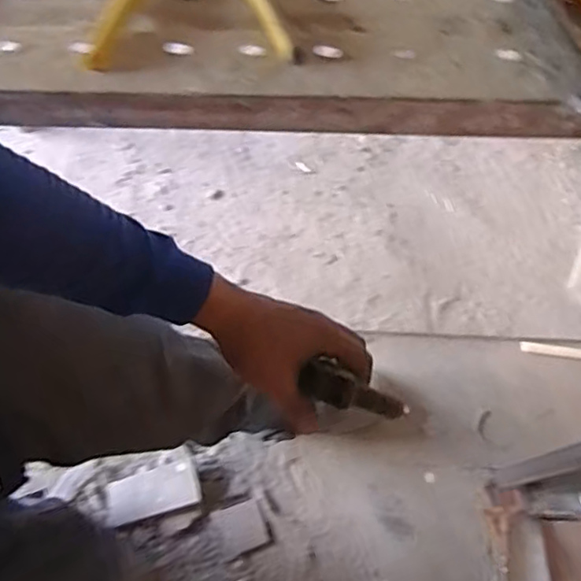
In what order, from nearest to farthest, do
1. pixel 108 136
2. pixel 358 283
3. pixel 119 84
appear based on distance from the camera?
pixel 119 84 < pixel 358 283 < pixel 108 136

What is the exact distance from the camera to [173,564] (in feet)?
3.797

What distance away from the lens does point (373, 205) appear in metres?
1.366

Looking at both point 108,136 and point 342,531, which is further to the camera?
point 108,136

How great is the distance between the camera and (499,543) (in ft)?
3.668

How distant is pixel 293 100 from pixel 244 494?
900mm

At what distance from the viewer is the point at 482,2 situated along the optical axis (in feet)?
1.541

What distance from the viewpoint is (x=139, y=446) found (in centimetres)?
72.3

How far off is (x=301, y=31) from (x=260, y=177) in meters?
0.940

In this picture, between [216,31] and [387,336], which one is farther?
[387,336]

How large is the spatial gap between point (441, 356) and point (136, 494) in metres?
0.639

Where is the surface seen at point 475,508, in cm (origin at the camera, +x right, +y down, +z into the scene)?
(32.9, 37.6, 115.3)

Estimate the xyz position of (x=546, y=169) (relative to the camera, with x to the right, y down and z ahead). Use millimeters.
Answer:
(594, -285, 1387)

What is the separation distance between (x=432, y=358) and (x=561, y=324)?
27.2 centimetres

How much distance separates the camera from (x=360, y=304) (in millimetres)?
1285

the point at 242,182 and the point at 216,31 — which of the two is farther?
the point at 242,182

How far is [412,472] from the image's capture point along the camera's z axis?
47.20 inches

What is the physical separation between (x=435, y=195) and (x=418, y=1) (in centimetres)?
92.8

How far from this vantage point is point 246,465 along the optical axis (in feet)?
3.973

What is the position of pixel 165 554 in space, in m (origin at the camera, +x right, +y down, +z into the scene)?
(-0.220, 0.456, 1.161)

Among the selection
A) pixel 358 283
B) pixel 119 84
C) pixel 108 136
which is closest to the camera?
pixel 119 84

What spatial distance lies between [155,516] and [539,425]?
0.730 m

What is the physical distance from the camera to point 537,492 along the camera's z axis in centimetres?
116.6
